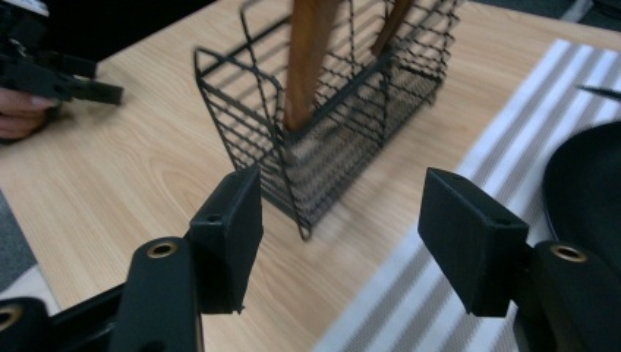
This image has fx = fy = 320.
Query: Can you tell how far the black plate at <586, 192> is from the camera, in centimetres?
Result: 24.2 cm.
Query: Give the range difference of the spot at <188, 66> relative to the spot at <107, 187>. Answer in centimetres.
Result: 12.5 cm.
Query: Is the separation between the grey striped placemat at <441, 294> and the camera under 50 cm? True or false?
Result: True.
Query: Distance of the spot at <242, 282> from the lens, in centimetres?
Result: 8.2 cm.
